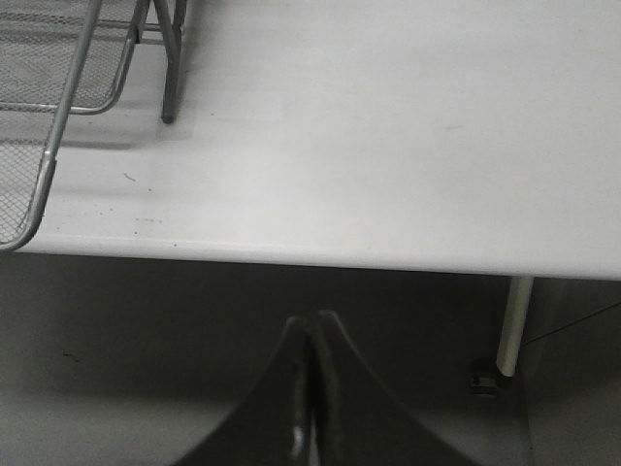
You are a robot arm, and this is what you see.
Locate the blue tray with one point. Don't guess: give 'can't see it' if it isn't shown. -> can't see it
Point to a table leg. Don't guess: give 'can't see it' if it isn't shown. -> (514, 325)
